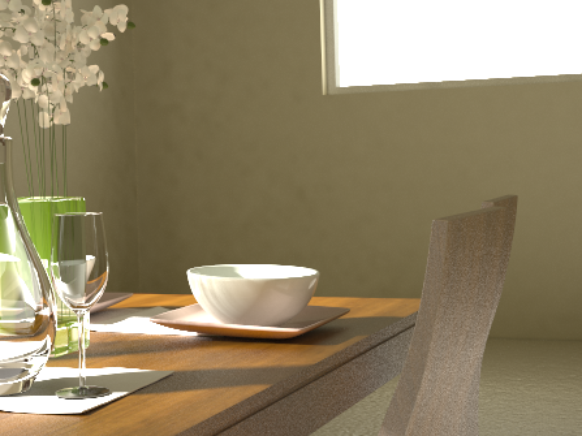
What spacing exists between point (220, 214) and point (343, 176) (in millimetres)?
893

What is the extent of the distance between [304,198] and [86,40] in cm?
572

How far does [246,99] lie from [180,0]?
2.75 feet

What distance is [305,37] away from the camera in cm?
744

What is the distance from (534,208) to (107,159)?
2.74 meters

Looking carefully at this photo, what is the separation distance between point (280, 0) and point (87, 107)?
144cm

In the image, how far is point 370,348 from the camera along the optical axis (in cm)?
203

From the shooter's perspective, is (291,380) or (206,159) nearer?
(291,380)

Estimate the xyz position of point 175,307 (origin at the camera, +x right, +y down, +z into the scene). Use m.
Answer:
(-0.24, 0.19, 2.44)

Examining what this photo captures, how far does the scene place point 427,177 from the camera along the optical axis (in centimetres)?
722

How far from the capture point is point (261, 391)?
152 centimetres

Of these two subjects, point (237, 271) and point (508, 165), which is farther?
point (508, 165)

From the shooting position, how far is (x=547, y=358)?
638 cm

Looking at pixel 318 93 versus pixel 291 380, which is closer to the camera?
pixel 291 380

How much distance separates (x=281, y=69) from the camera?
7507mm

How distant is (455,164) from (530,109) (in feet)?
1.85

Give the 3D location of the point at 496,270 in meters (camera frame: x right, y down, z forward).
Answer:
(0.28, 0.07, 1.62)

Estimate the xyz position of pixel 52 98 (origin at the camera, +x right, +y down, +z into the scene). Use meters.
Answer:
(-0.38, -0.19, 1.81)

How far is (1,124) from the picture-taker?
1.51 m

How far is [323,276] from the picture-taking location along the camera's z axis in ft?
24.6

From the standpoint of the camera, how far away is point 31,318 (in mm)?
1476

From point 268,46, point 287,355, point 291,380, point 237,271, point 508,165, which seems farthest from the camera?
point 268,46

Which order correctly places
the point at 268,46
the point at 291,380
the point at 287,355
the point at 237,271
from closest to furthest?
the point at 291,380 → the point at 287,355 → the point at 237,271 → the point at 268,46
